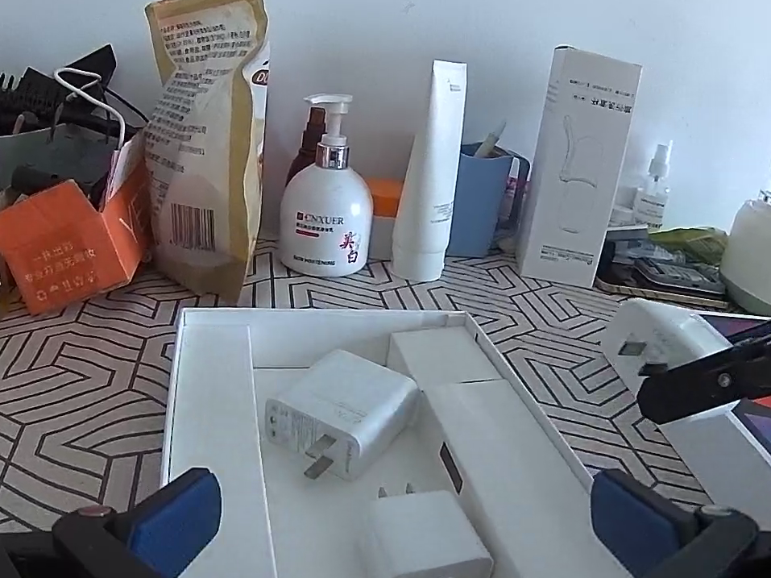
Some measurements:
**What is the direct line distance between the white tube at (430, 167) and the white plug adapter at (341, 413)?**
About 10.0 in.

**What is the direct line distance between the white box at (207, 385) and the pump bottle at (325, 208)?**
About 8.8 in.

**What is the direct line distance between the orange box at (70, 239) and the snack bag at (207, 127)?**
About 4.5 in.

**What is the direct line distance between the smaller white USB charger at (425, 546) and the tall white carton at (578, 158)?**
About 15.5 in.

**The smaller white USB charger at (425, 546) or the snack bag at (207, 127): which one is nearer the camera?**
The smaller white USB charger.

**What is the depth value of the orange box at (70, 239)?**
About 13.5 in.

